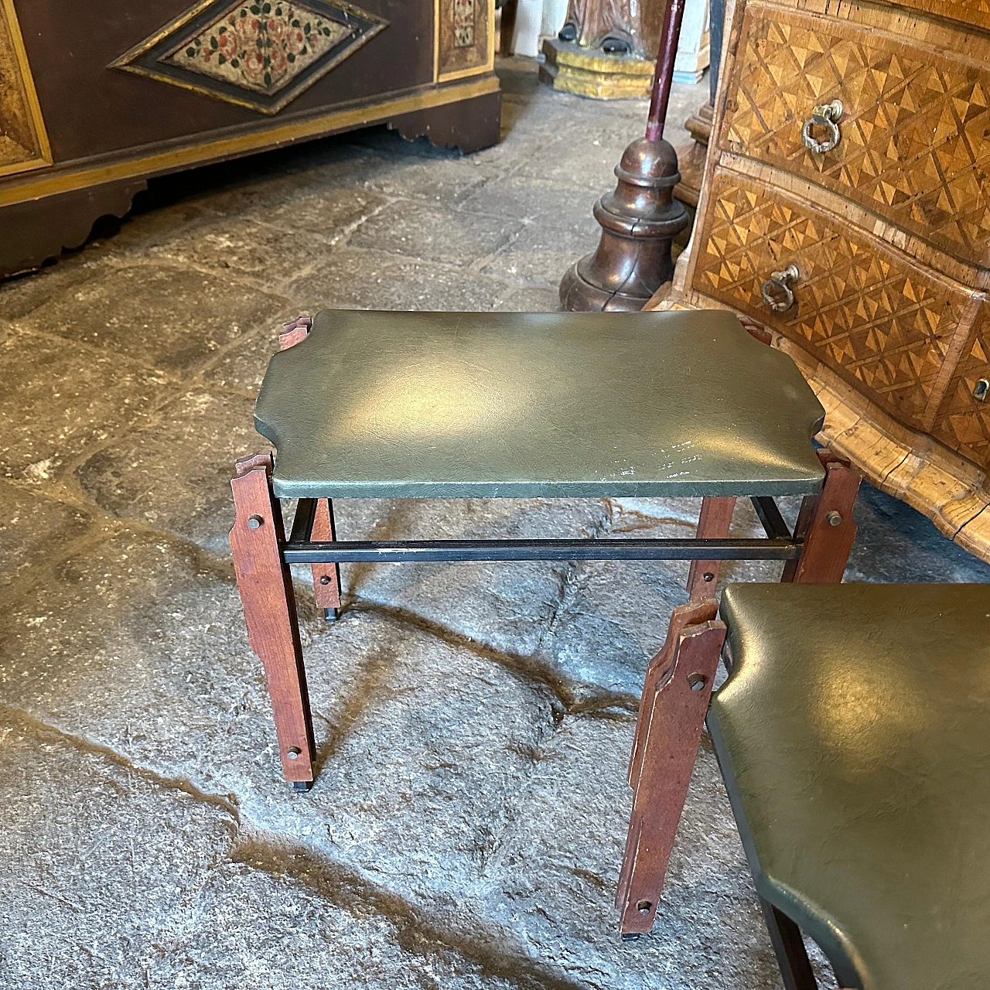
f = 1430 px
Prompt: Looking at this photo, what's the depth of the black metal rod @ column 547, row 551?
Response: I'd estimate 123.9 cm.

Prompt: The stool wooden leg @ column 272, row 612 — depth?
Response: The depth is 126.2 cm.

Prompt: Compute the depth of the wooden stool @ column 533, row 449 in camera coordinates.
Response: The depth is 119.5 cm.

Prompt: distance camera the wooden drawer front @ column 831, row 292
Response: It's 163.4 cm away.

